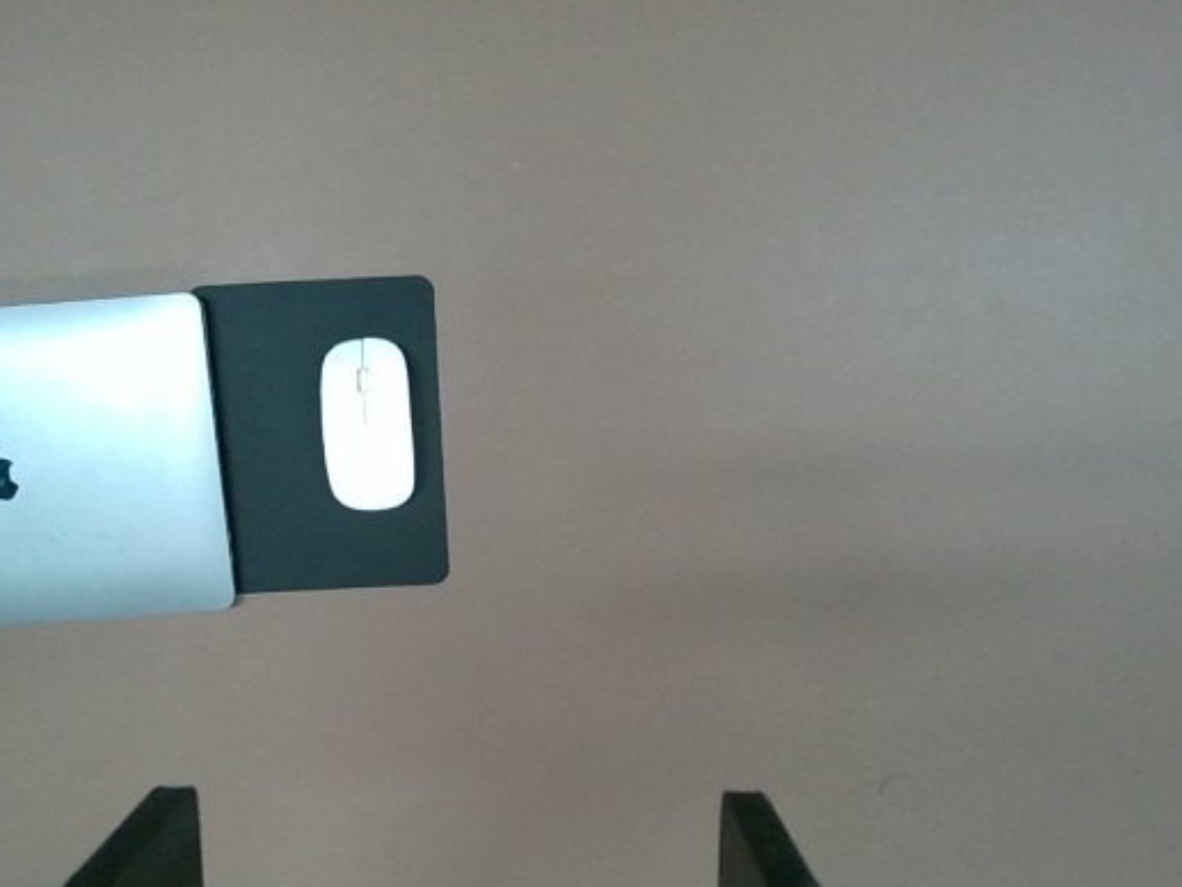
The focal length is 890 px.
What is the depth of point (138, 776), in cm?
62.6
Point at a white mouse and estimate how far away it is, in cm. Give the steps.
Pixel: (362, 376)
Endpoints: (361, 339), (373, 508)
Apparent span = √((373 - 361)² + (508 - 339)²) = 169 px
Real span ≈ 11.2 cm
Depth = focal length · real span / apparent span = 890 · 11.2 / 169 = 59.0 cm
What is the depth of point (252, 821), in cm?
63.3
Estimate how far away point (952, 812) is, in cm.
64.7
